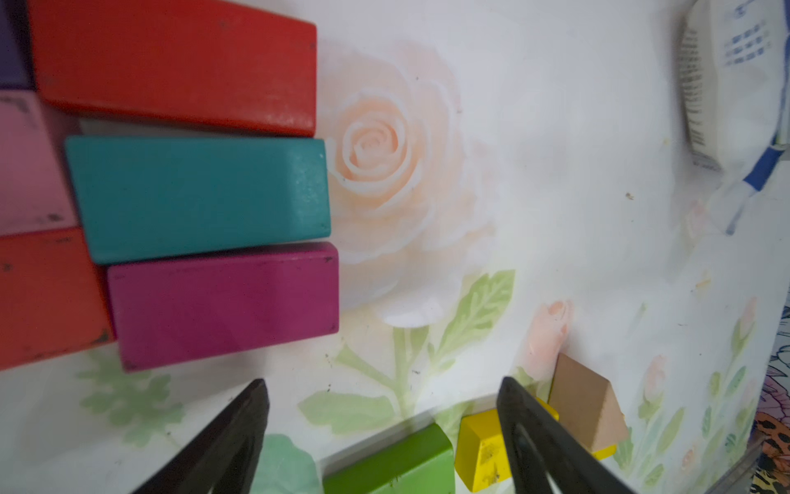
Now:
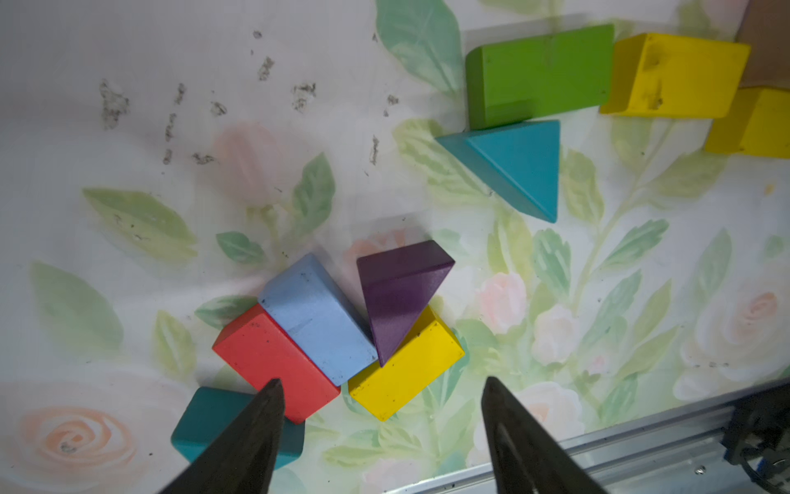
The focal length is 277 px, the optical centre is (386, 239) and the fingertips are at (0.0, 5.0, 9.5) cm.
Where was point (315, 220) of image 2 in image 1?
out of view
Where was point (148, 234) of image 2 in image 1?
out of view
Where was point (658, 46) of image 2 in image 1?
[489, 446]
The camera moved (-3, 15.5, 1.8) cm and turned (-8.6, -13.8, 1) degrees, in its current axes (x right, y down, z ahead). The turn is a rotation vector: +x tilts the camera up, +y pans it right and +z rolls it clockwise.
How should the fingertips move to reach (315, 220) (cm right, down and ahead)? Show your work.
In image 1: out of view, so can't triangulate
Depth ≈ 13.1 cm
Right of the camera = (x - centre x) × depth / focal length = (315 - 386) × 13.1 / 277 = -3.4 cm
Down from the camera = (y - centre y) × depth / focal length = (220 - 239) × 13.1 / 277 = -0.9 cm
From the fingertips = (right, down, depth) - fingertips = (-3.4, -0.9, 13.1) - (0.0, 5.0, 9.5) = (-3.4, -5.9, 3.6) cm
If I closed now, would that point be between the fingertips? no
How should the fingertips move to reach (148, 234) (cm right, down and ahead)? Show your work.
In image 1: out of view, so can't triangulate
Depth ≈ 12.0 cm
Right of the camera = (x - centre x) × depth / focal length = (148 - 386) × 12.0 / 277 = -10.3 cm
Down from the camera = (y - centre y) × depth / focal length = (234 - 239) × 12.0 / 277 = -0.2 cm
From the fingertips = (right, down, depth) - fingertips = (-10.3, -0.2, 12.0) - (0.0, 5.0, 9.5) = (-10.3, -5.2, 2.5) cm
If I closed now, would that point be between the fingertips? no
